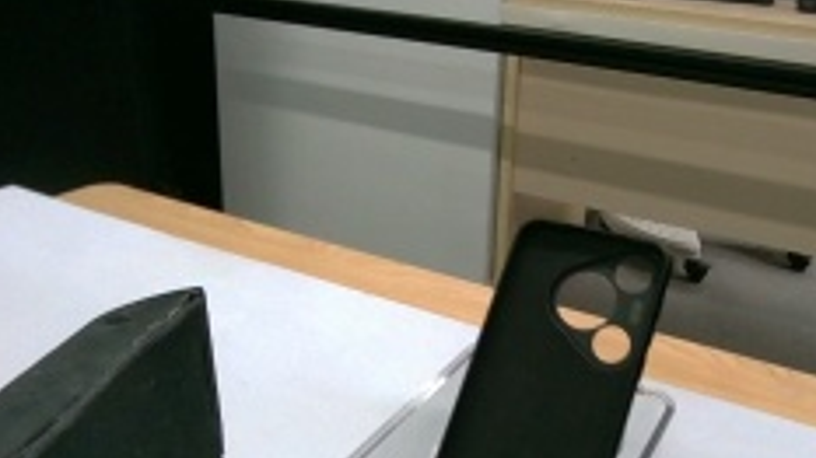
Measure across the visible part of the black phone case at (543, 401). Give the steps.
Physical size ≈ 7.6 cm
Endpoints: (466, 373), (620, 430)
Size in pixels = √((620 − 466)² + (430 − 373)²) = 164 px
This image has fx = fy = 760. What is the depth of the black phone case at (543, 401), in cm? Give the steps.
Distance = focal length × physical size ÷ size in pixels = 760 × 7.6 ÷ 164 = 35.2 cm
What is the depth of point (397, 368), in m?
0.475
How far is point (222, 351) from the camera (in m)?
0.480
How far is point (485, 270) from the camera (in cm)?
178.4
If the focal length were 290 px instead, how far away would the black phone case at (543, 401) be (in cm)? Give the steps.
Distance = focal length × physical size ÷ size in pixels = 290 × 7.6 ÷ 164 = 13.4 cm
